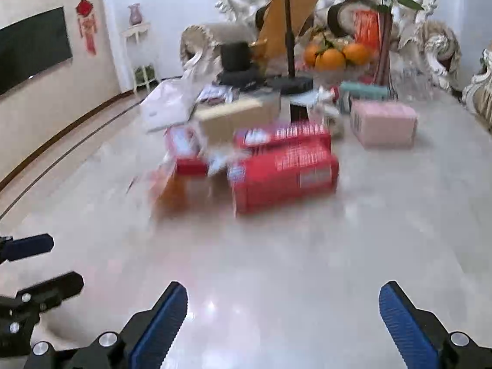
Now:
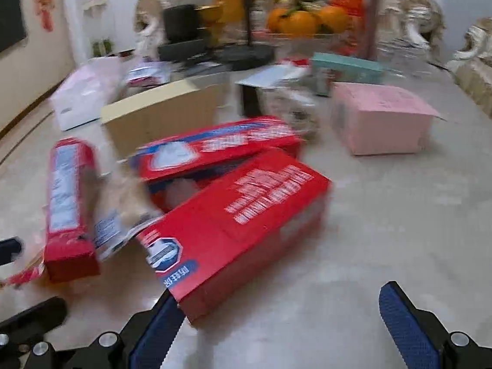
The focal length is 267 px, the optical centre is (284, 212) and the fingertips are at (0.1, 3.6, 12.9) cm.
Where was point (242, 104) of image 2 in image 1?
[290, 117]
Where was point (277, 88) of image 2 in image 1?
[315, 105]
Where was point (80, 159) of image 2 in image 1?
[190, 136]
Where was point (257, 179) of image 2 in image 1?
[297, 151]
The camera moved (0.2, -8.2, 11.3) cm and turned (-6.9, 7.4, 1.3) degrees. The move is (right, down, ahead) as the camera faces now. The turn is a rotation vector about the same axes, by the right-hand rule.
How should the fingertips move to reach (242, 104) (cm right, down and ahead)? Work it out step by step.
Match in image 1: (290, 117)
Lens distortion: small
Corrected for the turn = (290, 117) rotated by (6.9, -7.4, -1.3) degrees = (252, 78)
Disparity in y = 78 - 104 = -26 px
Pixels from centre = 78 - 212 = -134 px
Depth = (focal length * move down - pixels from centre * move ahead) / disparity = (267 * (-8.2) - (-134) * 11.3) / (-26) = (-2189.4 - (-1514.2)) / (-26) = -675.2 / (-26) = 26.0 cm
Right of the camera: about -4.4 cm
Down from the camera: about -11.3 cm
From the fingertips = (right, down, depth) - fingertips = (-4.4, -11.3, 26.0) - (0.1, 3.6, 12.9) = (-4.5, -14.9, 13.1) cm
Between the fingers? no
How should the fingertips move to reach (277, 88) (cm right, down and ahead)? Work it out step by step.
Match in image 1: (315, 105)
Lens distortion: too large to triangulate
Estimated depth: about 20.5 cm
Right of the camera: about -0.6 cm
Down from the camera: about -10.3 cm
From the fingertips = (right, down, depth) - fingertips = (-0.6, -10.3, 20.5) - (0.1, 3.6, 12.9) = (-0.7, -13.9, 7.6) cm
Between the fingers? no
